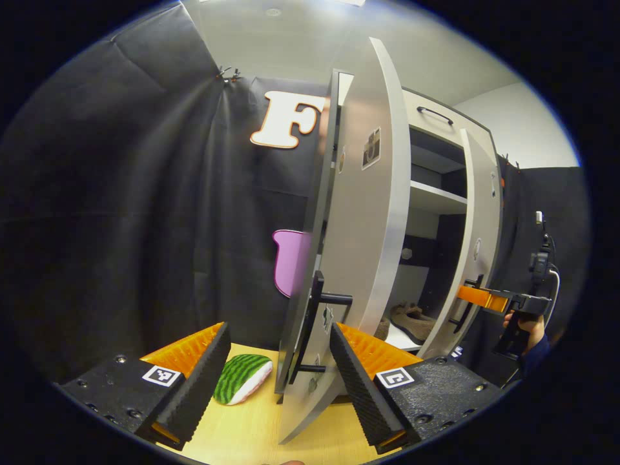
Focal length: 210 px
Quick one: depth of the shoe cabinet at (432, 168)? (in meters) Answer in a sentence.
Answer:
The shoe cabinet at (432, 168) appears at a camera distance of 0.648 meters.
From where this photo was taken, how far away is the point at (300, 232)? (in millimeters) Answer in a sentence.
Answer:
Looking through the camera, the point at (300, 232) is about 713 millimeters away.
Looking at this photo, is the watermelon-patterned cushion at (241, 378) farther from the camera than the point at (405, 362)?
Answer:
Yes.
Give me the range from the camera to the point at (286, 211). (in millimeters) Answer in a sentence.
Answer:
The distance between the lens and the point at (286, 211) is 707 millimeters.
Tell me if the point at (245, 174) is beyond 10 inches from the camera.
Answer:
Yes.
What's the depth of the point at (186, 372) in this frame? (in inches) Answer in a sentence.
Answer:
In camera coordinates, the point at (186, 372) has a depth of 2.6 inches.
